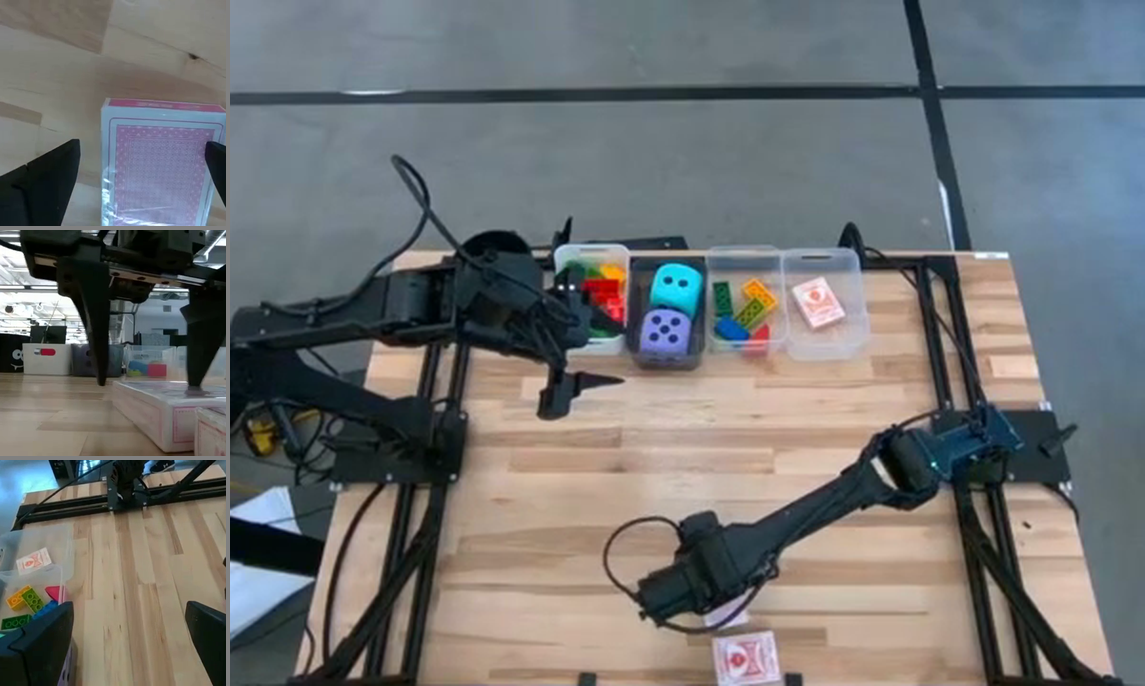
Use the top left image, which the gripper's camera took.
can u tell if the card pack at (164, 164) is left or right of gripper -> right
